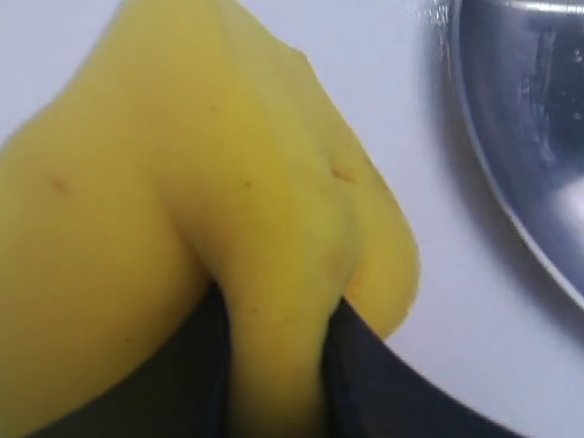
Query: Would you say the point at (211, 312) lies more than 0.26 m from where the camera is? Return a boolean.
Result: False
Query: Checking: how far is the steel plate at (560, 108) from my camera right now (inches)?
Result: I'd estimate 7.8 in.
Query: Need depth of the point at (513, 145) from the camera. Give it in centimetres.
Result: Estimated at 19.5 cm.
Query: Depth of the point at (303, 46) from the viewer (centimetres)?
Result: 22.2 cm.
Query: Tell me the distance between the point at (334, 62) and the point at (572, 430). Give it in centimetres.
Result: I'd say 14.4 cm.
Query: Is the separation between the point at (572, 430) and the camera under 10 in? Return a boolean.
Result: True
